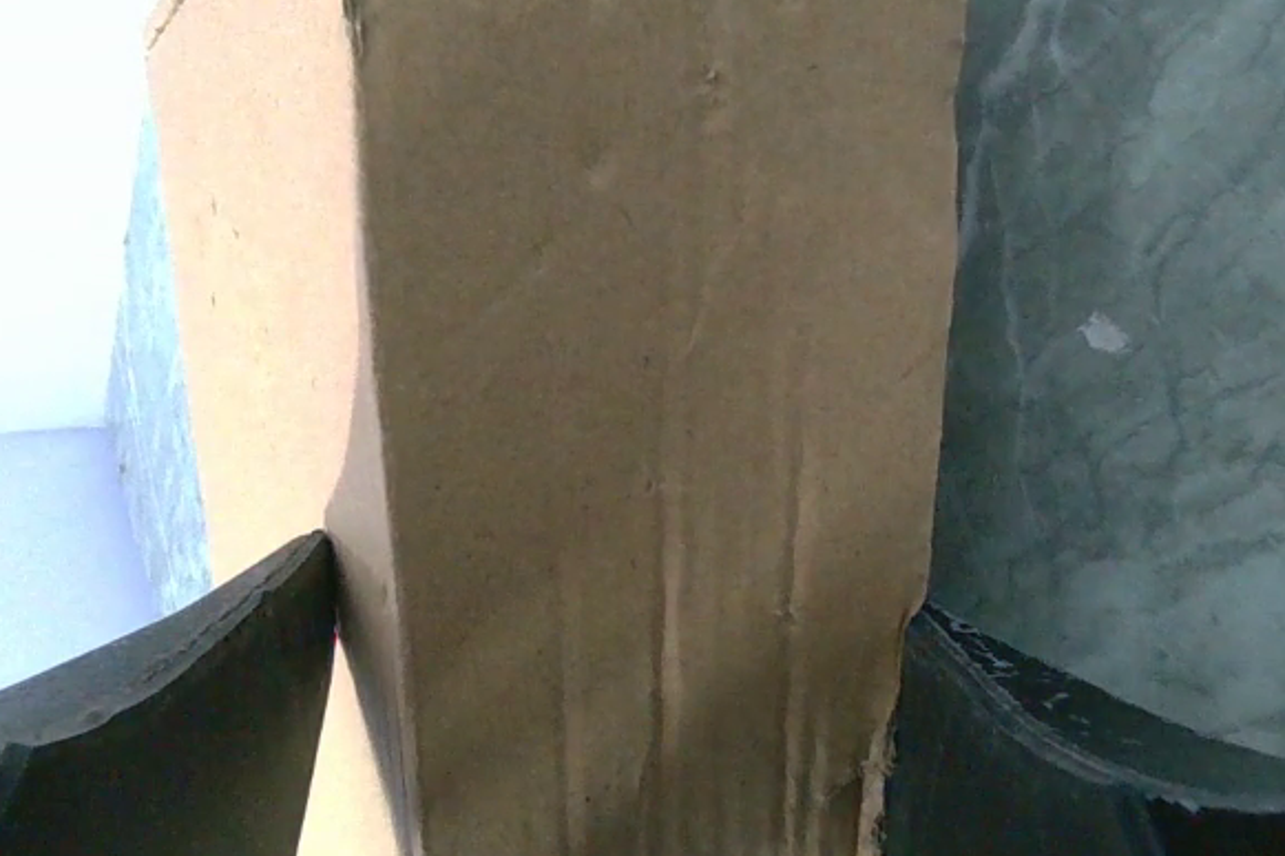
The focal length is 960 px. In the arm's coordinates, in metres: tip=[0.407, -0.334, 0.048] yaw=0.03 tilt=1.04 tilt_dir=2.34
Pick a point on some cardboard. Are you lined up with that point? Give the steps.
Cardboard: pixel (565, 330)
Spot straight below the gripper: (755, 521)
Offset right in the picture ≈ 0.040 m (measured parallel to the ground, though from here the point appears left of the landing spot)
Offset up in the picture ≈ 0.040 m
Picture right, in the arm's axes = (cos(yaw), sin(yaw)) = (cos(0.03), sin(0.03)) = (1.000, 0.030)
Picture up, in the arm's axes = (-sin(yaw), cos(yaw)) = (-0.030, 1.000)
Move = offset right × picture right + offset up × picture up = 0.040 × (1.000, 0.030) + 0.040 × (-0.030, 1.000) = (0.039, 0.041) m
Goal = tip + move = (0.407, -0.334) + (0.039, 0.041) = (0.446, -0.293) m
Length of the move = √(0.039² + 0.041²) = 0.057 m
Lined up (within 0.02 m)? 0.057 ≥ 0.02, so no
